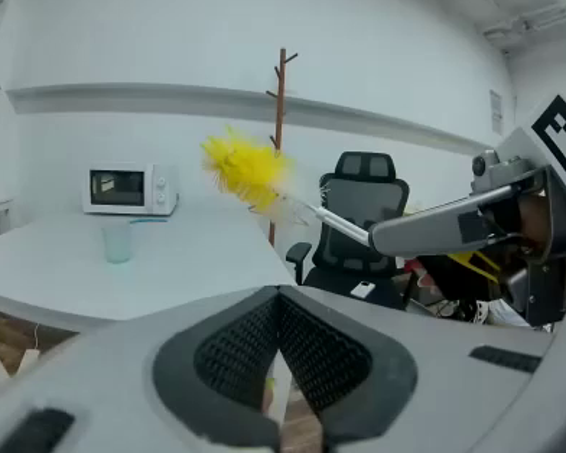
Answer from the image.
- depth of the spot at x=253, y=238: 81.1 cm
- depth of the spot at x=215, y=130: 123.7 cm
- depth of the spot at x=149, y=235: 71.6 cm
